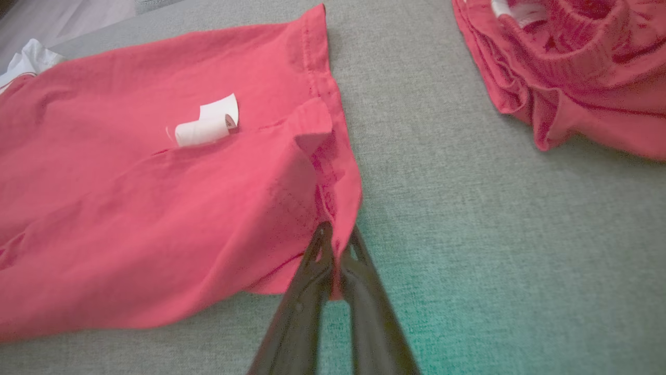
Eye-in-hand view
Seen from the camera, the spot at (374,136) lies at a depth of 15 cm.
The range from the camera to the spot at (552,185) is 13 cm.
The direct distance between the spot at (521,153) and the spot at (519,29) works out to 7 cm.
